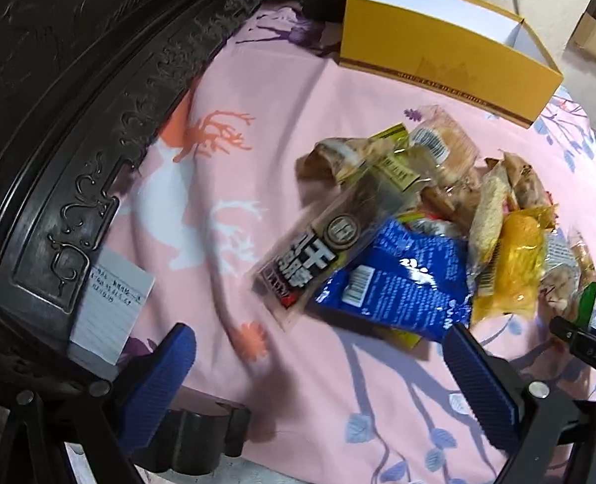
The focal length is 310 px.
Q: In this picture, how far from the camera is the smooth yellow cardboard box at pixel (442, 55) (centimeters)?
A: 32.4cm
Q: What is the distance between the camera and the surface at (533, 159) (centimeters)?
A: 33.7cm
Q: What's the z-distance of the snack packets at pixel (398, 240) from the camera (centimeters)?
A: 23.0cm
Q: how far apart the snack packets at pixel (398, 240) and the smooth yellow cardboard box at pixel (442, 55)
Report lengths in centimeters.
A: 29.0cm
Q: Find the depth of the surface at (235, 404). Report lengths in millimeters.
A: 207mm
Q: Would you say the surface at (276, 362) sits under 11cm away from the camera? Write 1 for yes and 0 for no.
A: 0
